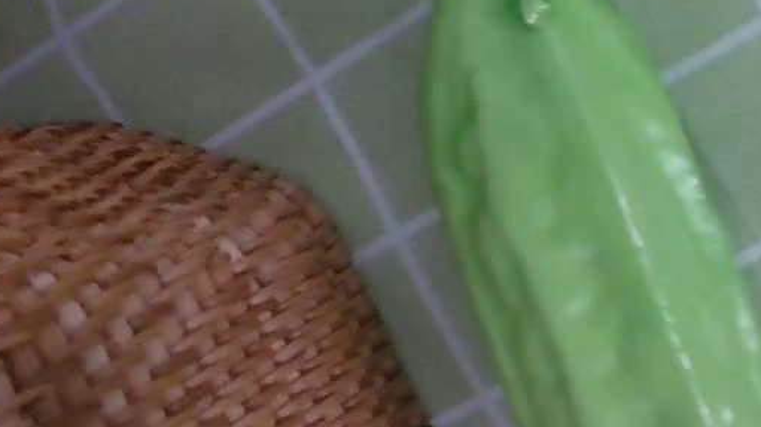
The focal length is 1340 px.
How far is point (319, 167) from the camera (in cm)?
30.1
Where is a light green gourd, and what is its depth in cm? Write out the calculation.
Location: (633, 362)
Edges: (465, 277), (702, 184)
Span in pixels = √((702 − 465)² + (277 − 184)²) = 255 px
Real span ≈ 4.8 cm
Depth = focal length × real span / span in pixels = 1340 × 4.8 / 255 = 25.2 cm
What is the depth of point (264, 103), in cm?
30.5
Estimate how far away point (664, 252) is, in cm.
24.6
